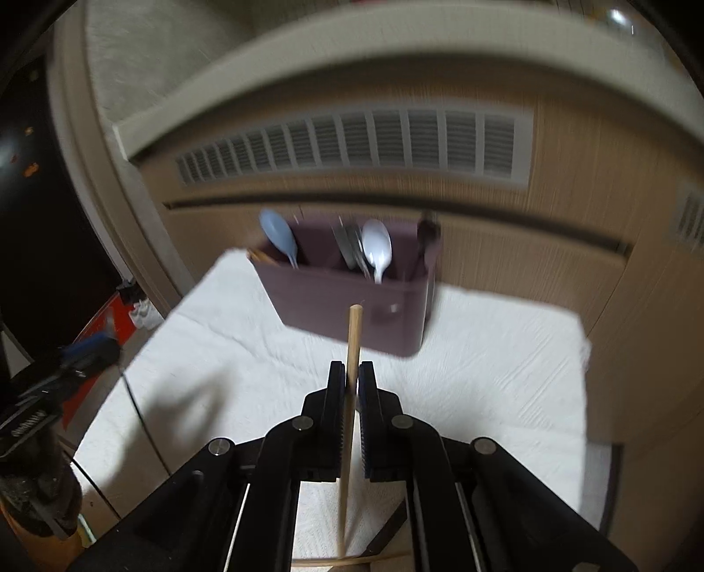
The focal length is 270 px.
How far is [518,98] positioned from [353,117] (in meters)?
0.172

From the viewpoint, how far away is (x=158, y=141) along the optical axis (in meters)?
0.389

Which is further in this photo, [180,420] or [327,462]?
[180,420]

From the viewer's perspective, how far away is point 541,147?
0.177m

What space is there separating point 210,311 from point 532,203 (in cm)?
45.1

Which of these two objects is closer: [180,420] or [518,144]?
[518,144]

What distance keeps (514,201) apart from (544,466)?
0.857 feet

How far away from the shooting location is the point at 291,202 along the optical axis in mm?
374

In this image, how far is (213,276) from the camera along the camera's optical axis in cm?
45.2

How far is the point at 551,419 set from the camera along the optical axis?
190mm

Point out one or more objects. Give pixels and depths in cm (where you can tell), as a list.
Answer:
- blue spoon [278, 238]: 29.4 cm
- white spoon [377, 251]: 27.2 cm
- wooden chopstick [353, 335]

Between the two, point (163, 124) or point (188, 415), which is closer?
point (188, 415)

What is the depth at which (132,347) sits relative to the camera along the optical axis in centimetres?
115.1

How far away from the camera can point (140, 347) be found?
113.7cm

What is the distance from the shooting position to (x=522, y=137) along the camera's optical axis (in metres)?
0.181

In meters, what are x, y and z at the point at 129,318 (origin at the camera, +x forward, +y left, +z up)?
(1.255, 1.358, -0.126)

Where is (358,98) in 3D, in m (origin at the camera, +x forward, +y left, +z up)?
(0.226, -0.009, 0.208)

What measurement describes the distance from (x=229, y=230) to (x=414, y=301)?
41.8 centimetres
